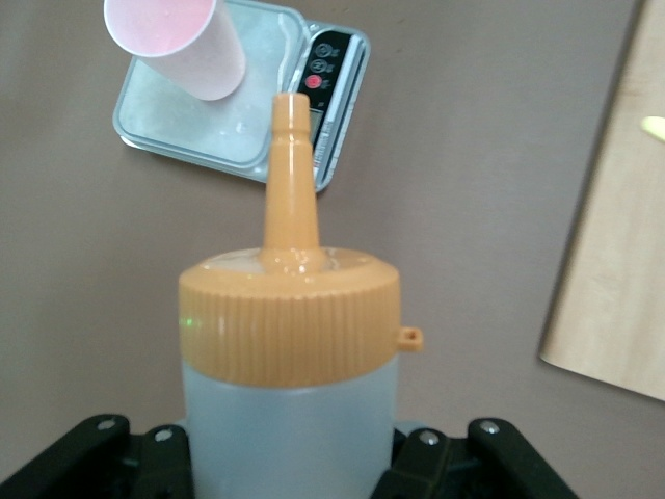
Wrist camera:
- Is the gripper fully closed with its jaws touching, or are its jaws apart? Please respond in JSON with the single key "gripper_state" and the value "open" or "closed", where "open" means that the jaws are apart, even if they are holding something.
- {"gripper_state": "open"}
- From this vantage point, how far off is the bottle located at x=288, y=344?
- 6.9 cm
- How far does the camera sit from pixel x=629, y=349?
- 29.4 cm
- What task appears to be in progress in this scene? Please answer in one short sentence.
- The gripper appears to be holding a squeeze bottle, possibly to dispense liquid into a cup on a scale.
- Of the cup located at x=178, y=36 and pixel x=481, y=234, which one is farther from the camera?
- pixel x=481, y=234
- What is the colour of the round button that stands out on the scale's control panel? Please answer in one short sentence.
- The button is red.
